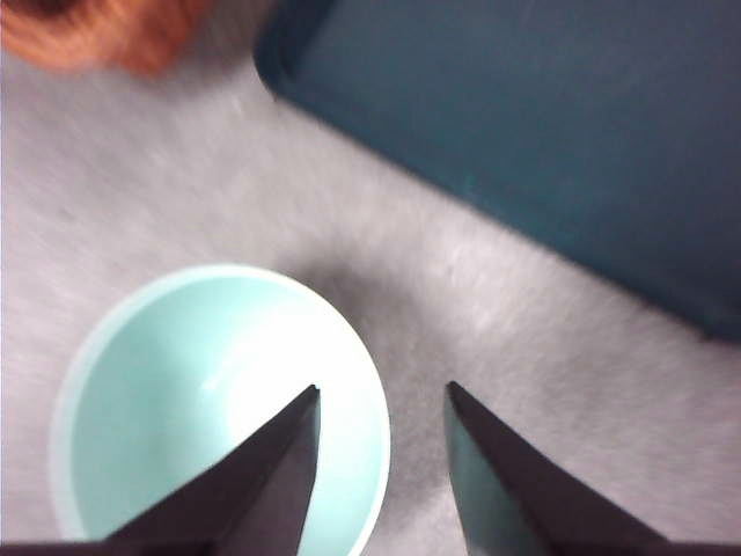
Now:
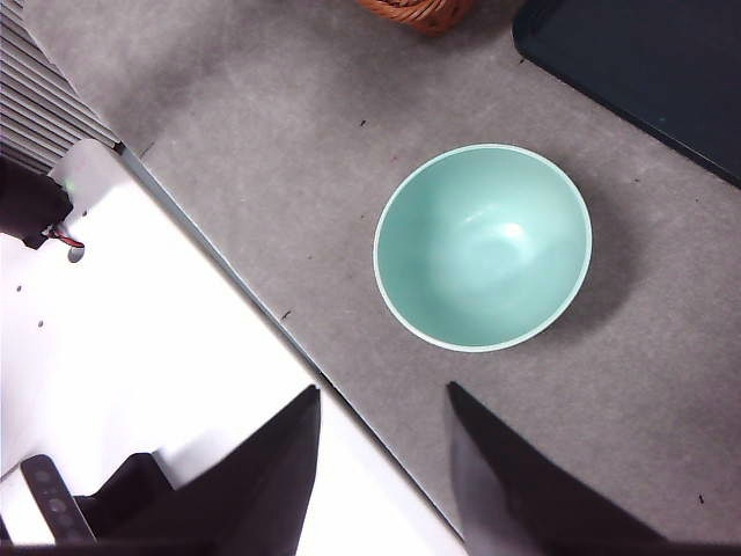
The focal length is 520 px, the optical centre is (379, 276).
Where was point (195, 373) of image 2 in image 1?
out of view
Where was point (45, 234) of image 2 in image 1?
out of view
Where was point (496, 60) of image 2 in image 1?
[240, 104]
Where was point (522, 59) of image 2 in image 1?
[275, 100]
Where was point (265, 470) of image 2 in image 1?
on the gripper
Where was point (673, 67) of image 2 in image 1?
[472, 105]
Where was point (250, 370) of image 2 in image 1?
out of view
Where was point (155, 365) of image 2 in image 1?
out of view
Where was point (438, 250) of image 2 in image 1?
[195, 411]
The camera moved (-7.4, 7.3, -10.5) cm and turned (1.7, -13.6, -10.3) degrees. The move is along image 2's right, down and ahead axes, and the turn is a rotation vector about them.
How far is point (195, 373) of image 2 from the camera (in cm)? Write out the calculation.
Same point in image 1: out of view, so can't triangulate
Estimated depth ≈ 39.1 cm
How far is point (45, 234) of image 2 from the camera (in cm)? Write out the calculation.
Same point in image 1: out of view, so can't triangulate
Estimated depth ≈ 47.9 cm
